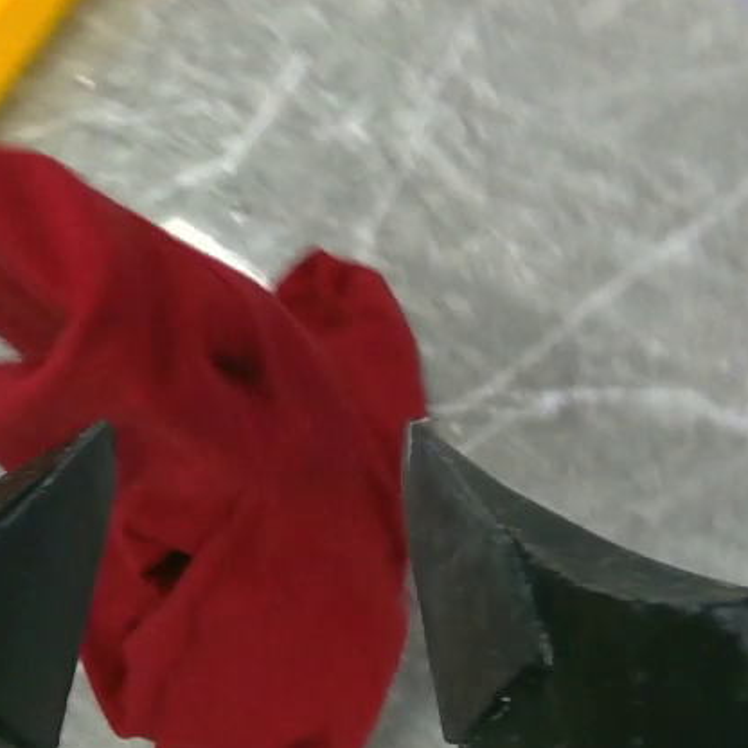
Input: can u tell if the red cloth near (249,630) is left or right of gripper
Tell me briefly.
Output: Measured against the claw, the red cloth lies left.
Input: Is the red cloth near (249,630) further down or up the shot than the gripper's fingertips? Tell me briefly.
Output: In the shot, the red cloth near (249,630) appears further down.
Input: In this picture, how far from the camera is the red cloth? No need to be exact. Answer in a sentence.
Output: The camera is separated from the red cloth by 37 centimetres.
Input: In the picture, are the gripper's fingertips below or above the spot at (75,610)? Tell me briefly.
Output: In the picture, the gripper's fingertips are above the spot at (75,610).
